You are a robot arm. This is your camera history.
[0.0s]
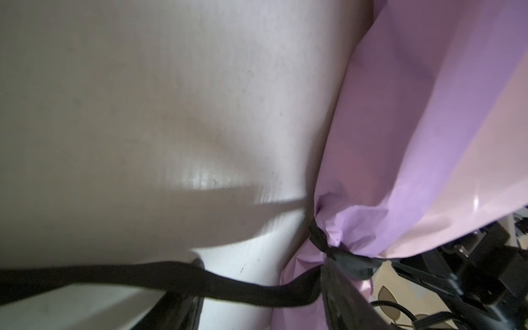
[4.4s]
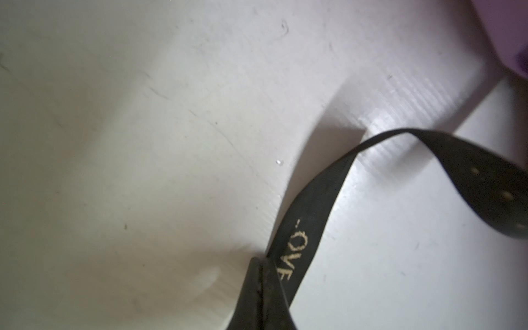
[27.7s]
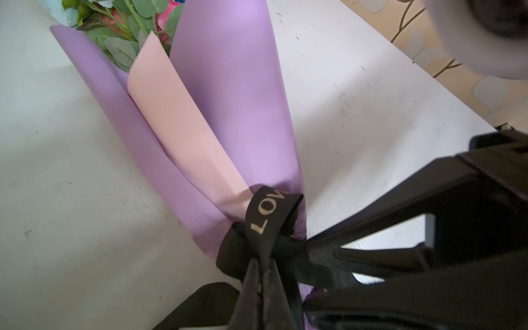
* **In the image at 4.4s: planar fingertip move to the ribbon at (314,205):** right: 1.0 inches, up: 1.2 inches
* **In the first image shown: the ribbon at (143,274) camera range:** 2.8 inches
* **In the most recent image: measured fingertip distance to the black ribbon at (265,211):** 1.1 inches
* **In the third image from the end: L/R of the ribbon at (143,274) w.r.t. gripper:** left
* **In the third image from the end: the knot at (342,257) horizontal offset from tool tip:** right: 2.0 inches
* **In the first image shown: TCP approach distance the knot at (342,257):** 0.7 inches
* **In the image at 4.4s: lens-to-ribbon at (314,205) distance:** 3.5 inches
